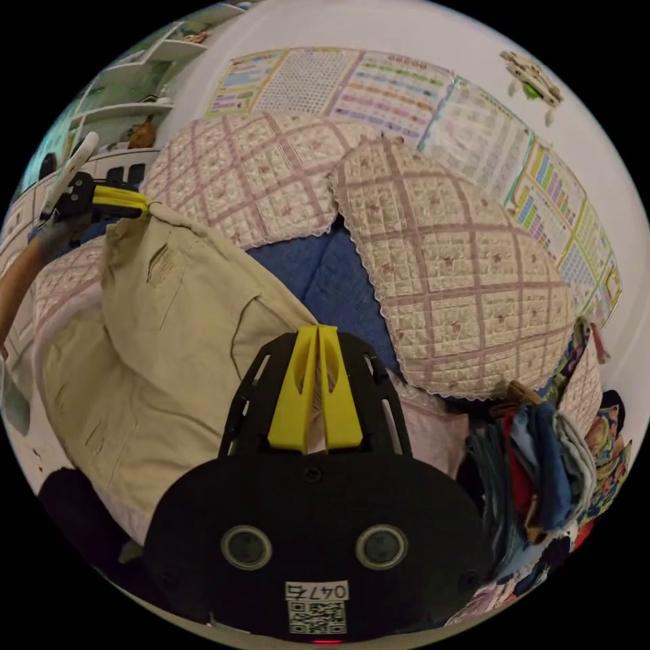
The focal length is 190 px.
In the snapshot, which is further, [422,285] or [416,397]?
[416,397]

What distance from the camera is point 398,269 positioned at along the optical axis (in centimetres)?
43.7

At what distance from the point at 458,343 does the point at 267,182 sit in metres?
0.70

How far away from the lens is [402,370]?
499mm

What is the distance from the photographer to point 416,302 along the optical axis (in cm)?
43.8

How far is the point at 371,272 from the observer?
45.6 cm

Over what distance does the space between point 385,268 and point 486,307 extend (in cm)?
30.8

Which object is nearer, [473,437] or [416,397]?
[473,437]

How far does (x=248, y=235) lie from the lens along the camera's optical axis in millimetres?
478

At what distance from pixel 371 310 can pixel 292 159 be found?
1.646ft

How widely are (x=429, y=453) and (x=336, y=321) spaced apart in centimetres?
45.3

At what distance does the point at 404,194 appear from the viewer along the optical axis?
0.41m

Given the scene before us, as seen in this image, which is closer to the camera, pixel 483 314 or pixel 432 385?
pixel 483 314

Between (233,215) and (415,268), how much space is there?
0.53 metres

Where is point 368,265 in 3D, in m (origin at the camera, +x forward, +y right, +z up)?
(0.458, 0.106, 0.158)

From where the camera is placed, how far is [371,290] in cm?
46.3

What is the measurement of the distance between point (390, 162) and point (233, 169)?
48.3cm

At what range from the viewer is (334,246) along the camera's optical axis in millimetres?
519

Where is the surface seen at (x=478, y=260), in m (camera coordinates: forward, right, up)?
(0.390, 0.405, 0.181)

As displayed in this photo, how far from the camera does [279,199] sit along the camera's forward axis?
455mm

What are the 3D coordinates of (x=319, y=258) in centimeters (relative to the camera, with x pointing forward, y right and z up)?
(54.8, -2.1, 20.8)
